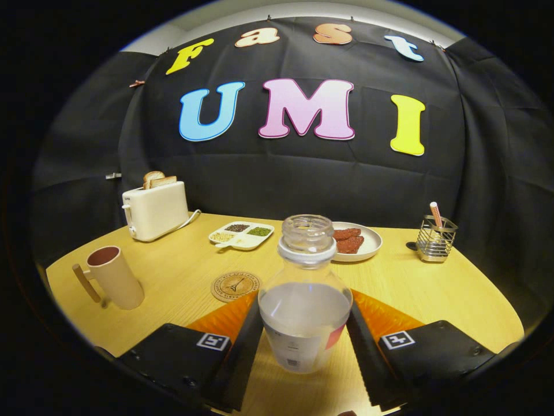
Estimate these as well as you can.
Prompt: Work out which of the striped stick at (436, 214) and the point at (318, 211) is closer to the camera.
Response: striped stick at (436, 214)

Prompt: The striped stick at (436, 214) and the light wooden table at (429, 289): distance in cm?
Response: 16.3

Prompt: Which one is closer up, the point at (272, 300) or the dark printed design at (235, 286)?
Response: point at (272, 300)

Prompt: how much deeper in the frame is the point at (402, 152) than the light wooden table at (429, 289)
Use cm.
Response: 31.5

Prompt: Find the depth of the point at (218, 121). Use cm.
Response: 65.8

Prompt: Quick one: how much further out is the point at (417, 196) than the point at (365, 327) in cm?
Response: 48.2

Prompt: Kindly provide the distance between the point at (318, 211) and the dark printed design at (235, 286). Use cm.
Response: 45.2

